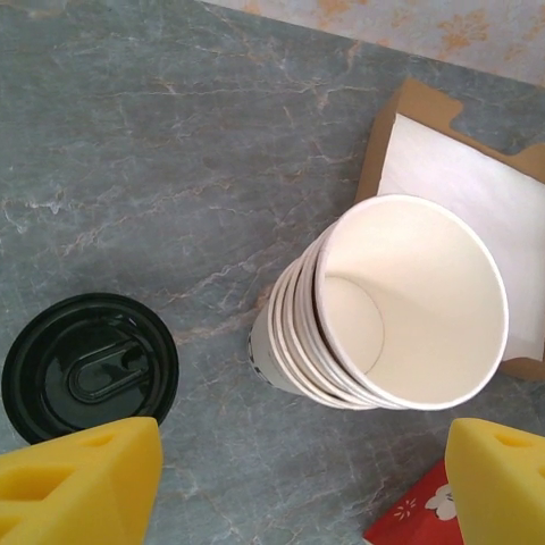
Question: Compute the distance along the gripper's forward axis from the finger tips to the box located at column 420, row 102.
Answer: 36.2 cm

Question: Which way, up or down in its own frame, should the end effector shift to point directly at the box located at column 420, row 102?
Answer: Up

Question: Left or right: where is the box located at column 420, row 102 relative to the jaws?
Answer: Right

